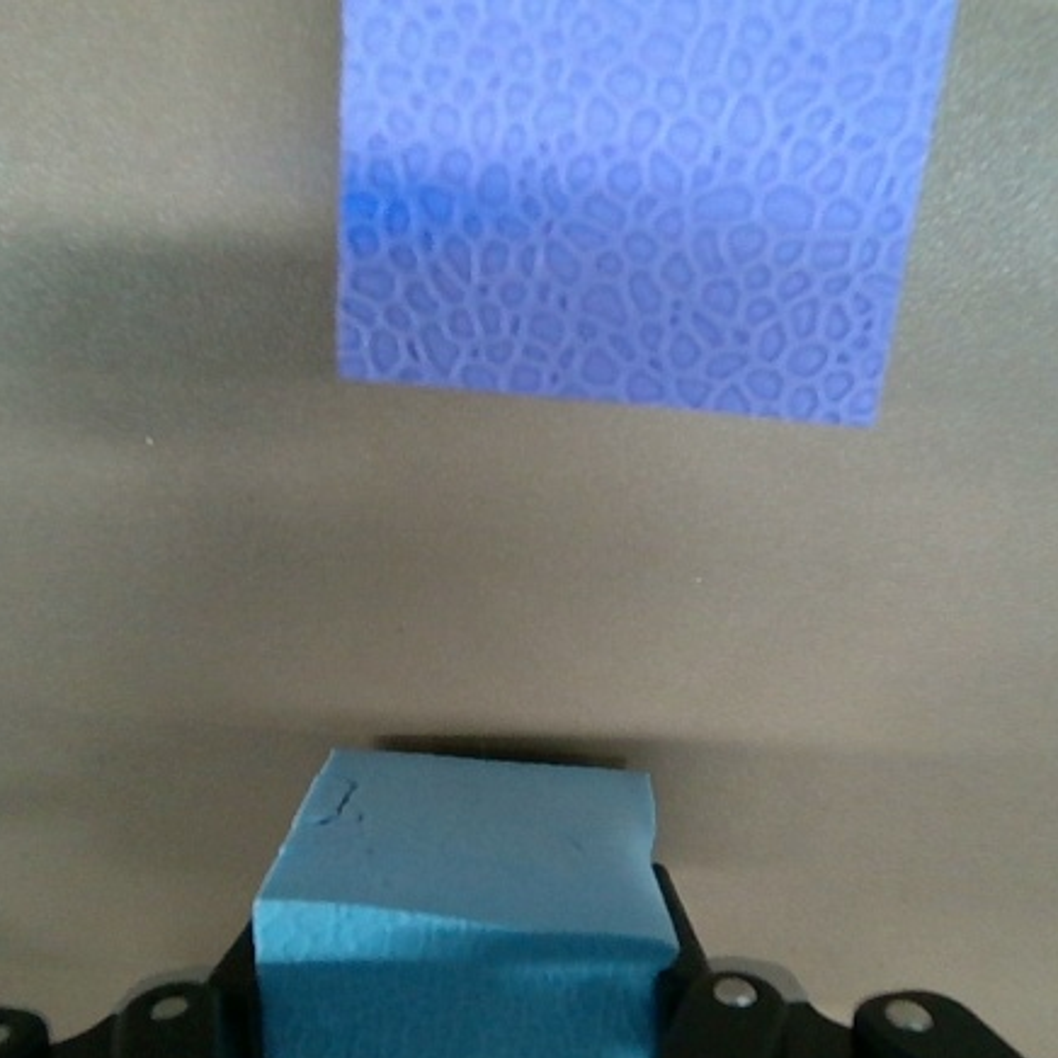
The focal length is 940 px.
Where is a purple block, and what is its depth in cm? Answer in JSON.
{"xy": [649, 200], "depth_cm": 9.4}
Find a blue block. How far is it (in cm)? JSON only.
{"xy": [457, 959], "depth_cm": 11.9}
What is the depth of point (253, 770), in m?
0.175
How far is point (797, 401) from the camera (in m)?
0.100
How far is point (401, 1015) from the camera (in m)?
0.120
